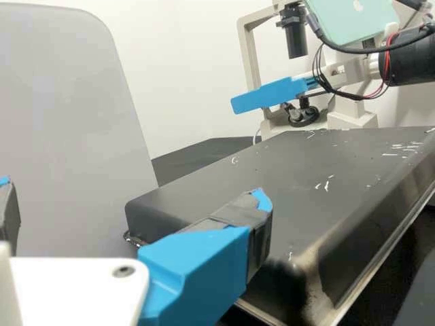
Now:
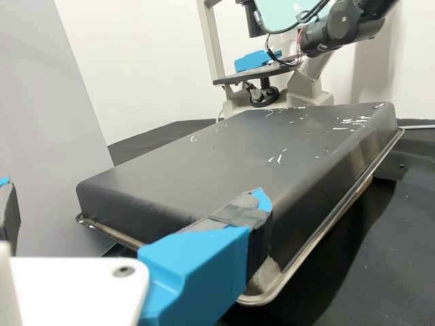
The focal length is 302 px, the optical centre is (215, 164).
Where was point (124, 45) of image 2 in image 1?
[166, 66]
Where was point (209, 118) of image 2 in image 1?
[246, 136]
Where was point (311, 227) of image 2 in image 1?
[364, 261]
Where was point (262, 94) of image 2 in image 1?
[301, 114]
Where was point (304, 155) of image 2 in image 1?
[353, 183]
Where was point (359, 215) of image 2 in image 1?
[411, 246]
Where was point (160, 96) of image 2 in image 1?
[197, 114]
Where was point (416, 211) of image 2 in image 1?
out of view
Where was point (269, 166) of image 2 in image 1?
[316, 193]
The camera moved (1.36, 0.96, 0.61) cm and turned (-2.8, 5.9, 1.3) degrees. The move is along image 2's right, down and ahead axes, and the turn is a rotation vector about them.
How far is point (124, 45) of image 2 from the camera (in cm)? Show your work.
Match in image 1: (166, 66)
Lens distortion: small
Without the rotation = (166, 66) rotated by (2.8, -5.9, -1.3) degrees = (130, 48)
Parallax in x = 130 - 124 = 6 px, too small to triangulate
Estimated depth ≈ 107.2 cm
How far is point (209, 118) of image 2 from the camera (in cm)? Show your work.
Match in image 1: (246, 136)
Lens distortion: small
Without the rotation = (246, 136) rotated by (2.8, -5.9, -1.3) degrees = (214, 121)
Parallax in x = 214 - 209 = 5 px, too small to triangulate
Estimated depth ≈ 113.5 cm
